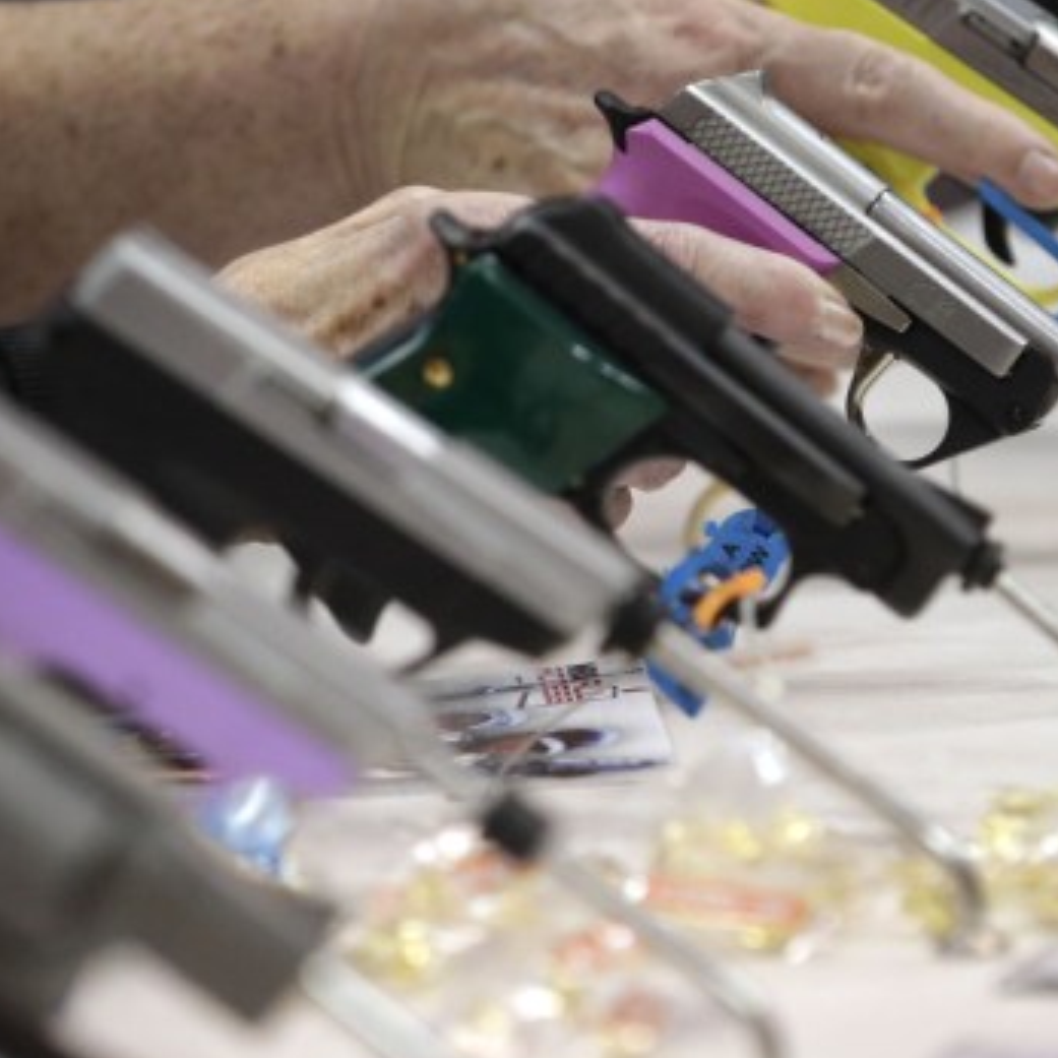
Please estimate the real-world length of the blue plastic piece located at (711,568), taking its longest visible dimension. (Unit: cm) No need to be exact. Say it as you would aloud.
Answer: Five centimetres
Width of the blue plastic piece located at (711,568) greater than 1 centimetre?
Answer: Yes
